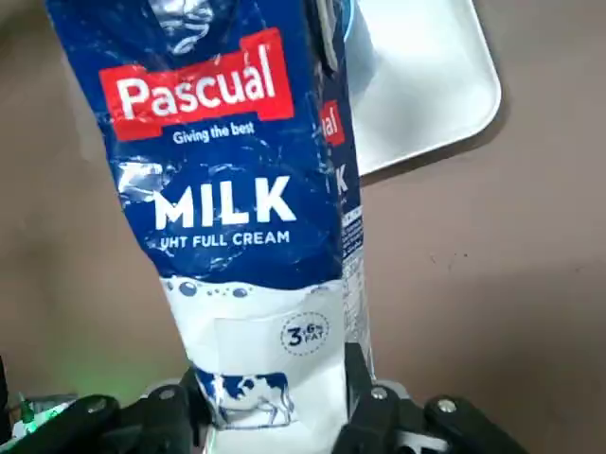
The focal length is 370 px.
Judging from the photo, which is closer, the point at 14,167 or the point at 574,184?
the point at 574,184

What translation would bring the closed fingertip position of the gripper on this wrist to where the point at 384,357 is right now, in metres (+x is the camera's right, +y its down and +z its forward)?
(0.088, 0.073, 0.205)

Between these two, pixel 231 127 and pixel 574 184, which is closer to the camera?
pixel 231 127

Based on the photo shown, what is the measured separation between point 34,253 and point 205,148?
663mm

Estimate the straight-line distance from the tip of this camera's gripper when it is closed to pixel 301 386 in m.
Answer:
0.05

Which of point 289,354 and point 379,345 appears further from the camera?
point 379,345

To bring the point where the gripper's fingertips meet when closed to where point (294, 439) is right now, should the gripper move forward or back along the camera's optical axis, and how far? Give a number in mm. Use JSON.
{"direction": "back", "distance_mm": 43}

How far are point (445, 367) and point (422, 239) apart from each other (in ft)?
0.39

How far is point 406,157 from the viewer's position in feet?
1.10

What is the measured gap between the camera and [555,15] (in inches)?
11.34

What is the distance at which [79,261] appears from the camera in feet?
1.80

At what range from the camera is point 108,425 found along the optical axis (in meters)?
0.10

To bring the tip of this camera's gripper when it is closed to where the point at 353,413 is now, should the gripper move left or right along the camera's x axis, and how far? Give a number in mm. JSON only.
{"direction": "right", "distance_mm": 22}

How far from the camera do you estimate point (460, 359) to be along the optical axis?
33.2cm

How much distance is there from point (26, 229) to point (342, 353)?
2.228 feet

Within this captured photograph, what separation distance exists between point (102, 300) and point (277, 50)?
0.56 metres

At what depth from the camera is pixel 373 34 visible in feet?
1.12

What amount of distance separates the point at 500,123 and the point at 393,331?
211 mm

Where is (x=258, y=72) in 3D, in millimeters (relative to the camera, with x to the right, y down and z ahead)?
(-10, -34, 78)

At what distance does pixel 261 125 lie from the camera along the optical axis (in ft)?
0.27

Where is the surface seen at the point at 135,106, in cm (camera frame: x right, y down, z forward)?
(-3.8, -2.7, 8.2)

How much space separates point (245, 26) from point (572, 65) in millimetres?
317

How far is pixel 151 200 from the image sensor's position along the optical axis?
8.8cm

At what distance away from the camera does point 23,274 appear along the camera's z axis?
61.2cm

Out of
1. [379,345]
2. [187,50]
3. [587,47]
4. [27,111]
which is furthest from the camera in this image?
[27,111]

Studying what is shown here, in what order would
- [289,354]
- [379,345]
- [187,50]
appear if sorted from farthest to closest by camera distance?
[379,345] → [289,354] → [187,50]

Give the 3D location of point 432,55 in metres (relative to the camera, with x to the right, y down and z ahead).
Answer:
(0.112, -0.152, 0.319)
